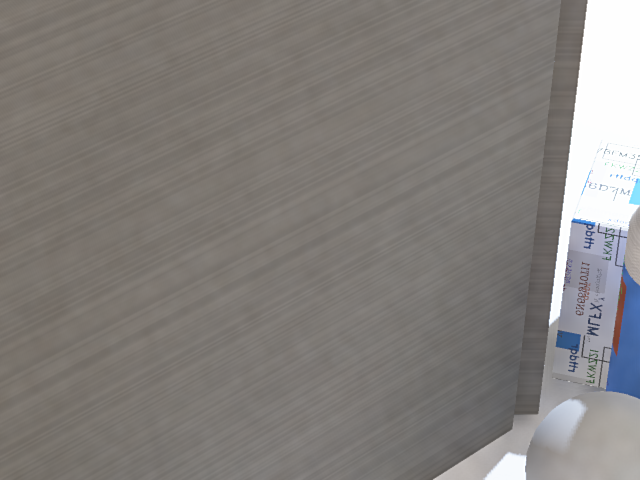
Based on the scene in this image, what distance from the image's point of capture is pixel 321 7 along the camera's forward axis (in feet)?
2.47

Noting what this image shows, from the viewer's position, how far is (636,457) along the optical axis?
859 mm

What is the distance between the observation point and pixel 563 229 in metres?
1.07

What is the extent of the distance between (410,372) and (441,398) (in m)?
0.03

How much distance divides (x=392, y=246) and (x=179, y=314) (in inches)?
3.94

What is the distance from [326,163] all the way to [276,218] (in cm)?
2.5

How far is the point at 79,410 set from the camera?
0.75 m

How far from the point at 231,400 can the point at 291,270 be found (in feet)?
0.15

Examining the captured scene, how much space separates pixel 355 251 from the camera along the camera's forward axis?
0.82m

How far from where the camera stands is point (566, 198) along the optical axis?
1.09 m

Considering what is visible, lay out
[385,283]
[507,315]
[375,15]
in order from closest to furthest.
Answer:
[375,15]
[385,283]
[507,315]

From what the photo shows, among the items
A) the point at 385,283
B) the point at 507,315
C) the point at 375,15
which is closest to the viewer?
the point at 375,15

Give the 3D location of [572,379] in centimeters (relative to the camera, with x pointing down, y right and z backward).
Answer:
(5.5, 10.0, -97.5)

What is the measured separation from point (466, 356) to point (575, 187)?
0.22m

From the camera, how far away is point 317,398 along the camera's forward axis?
84.2 centimetres

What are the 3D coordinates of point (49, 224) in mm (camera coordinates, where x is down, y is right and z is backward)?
(-4, -77, -703)

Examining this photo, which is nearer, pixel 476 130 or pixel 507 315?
pixel 476 130

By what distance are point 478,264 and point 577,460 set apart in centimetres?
7.8

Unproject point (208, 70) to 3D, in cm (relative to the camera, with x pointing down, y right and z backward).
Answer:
(-5.0, -3.3, -72.6)

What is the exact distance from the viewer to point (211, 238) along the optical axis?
2.497 ft

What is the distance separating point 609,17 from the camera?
1234 millimetres

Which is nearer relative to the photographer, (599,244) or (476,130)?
(476,130)
